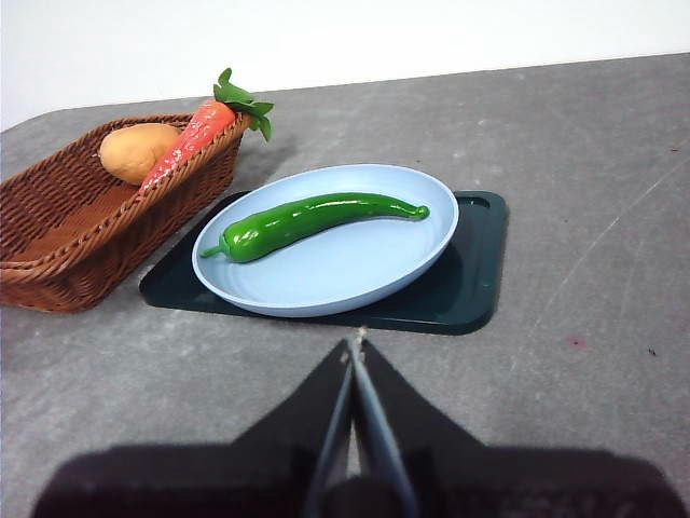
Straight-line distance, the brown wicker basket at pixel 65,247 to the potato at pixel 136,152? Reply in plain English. As the crow flies, the brown wicker basket at pixel 65,247 to the potato at pixel 136,152 is 18.4 centimetres.
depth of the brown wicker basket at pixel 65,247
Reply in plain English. Along the camera's viewing axis, the brown wicker basket at pixel 65,247 is 32.2 centimetres out.
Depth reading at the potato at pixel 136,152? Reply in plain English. The scene depth at the potato at pixel 136,152 is 47.7 centimetres.
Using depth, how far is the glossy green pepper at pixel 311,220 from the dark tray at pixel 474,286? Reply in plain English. A straight line from the glossy green pepper at pixel 311,220 to the dark tray at pixel 474,286 would be 13.9 centimetres long.
